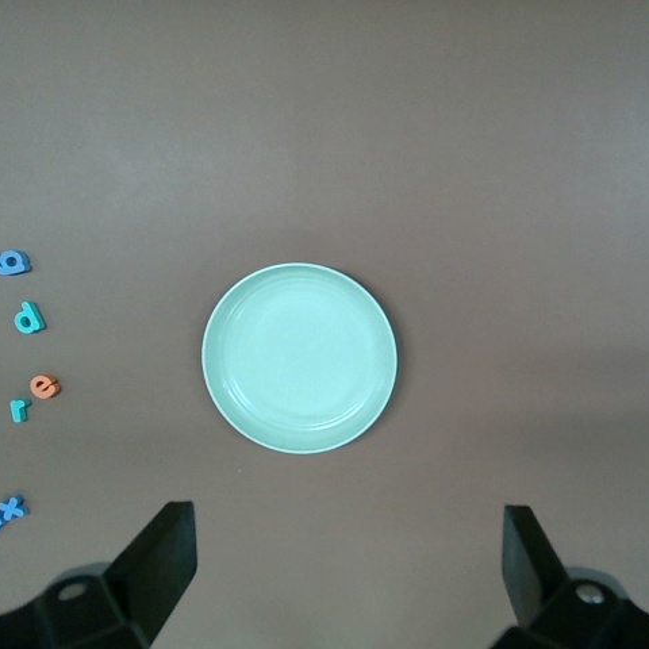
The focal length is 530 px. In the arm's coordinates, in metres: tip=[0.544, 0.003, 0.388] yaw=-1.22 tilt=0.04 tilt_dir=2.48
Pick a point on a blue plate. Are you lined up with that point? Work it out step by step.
Blue plate: at (299, 350)
Where the gripper would land: (386, 336)
Offset right in the picture: about -0.092 m
Offset up in the picture: about -0.018 m
Picture right, in the arm's axes = (cos(yaw), sin(yaw)) = (cos(-1.22), sin(-1.22)) = (0.344, -0.939)
Picture up, in the arm's axes = (-sin(yaw), cos(yaw)) = (0.939, 0.344)
Move = offset right * picture right + offset up * picture up = -0.092 * (0.344, -0.939) + (-0.018) * (0.939, 0.344) = (-0.049, 0.080) m
Goal = tip + move = (0.544, 0.003) + (-0.049, 0.080) = (0.495, 0.083) m
Distance to move = sqrt((-0.049)^2 + 0.080^2) = 0.094 m
Lined up (within 0.02 m)? 0.094 >= 0.02, so no
